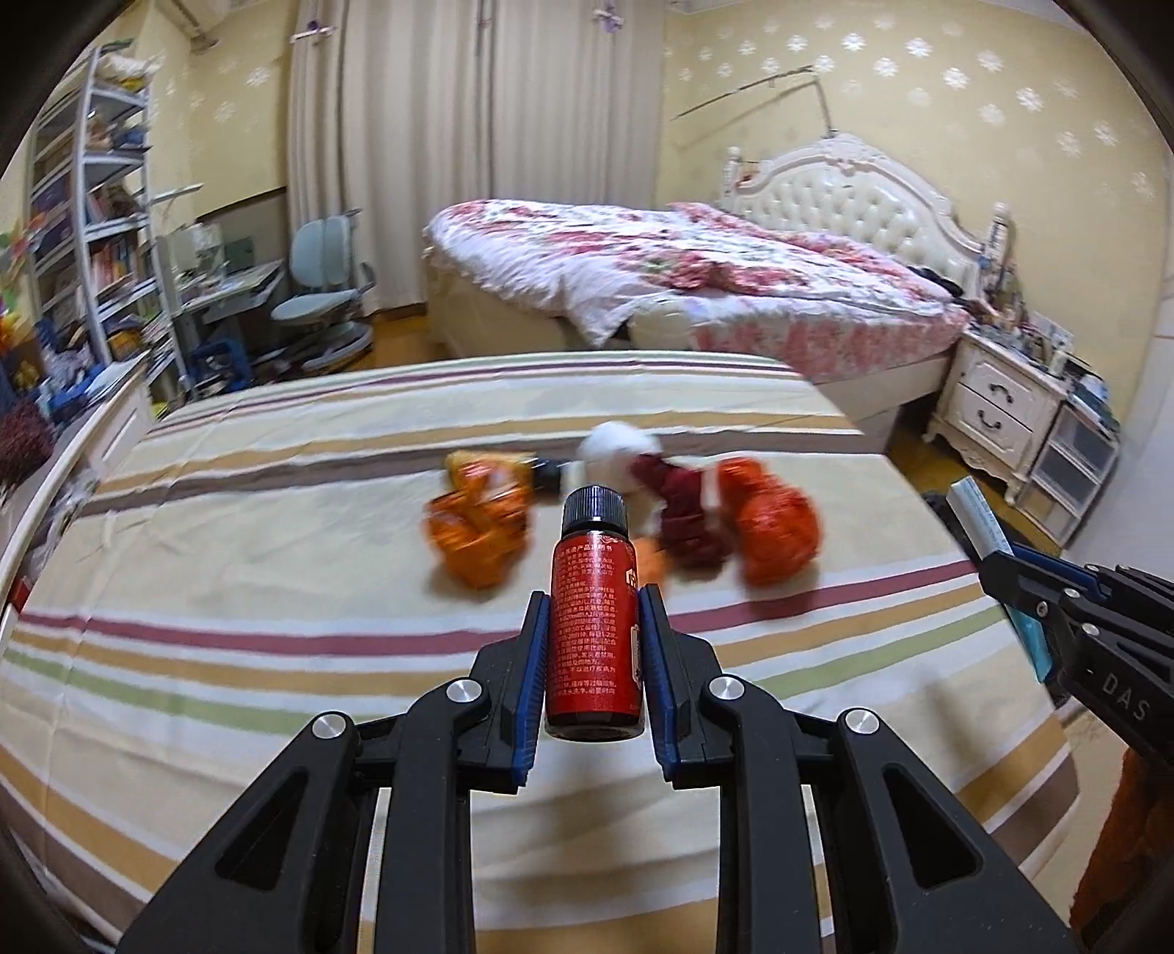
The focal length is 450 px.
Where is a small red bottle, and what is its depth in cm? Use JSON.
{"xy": [593, 657], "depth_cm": 9.5}
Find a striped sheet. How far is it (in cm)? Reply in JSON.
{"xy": [250, 577], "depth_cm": 19.7}
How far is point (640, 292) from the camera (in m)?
0.661
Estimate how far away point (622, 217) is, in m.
1.874
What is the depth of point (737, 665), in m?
0.176
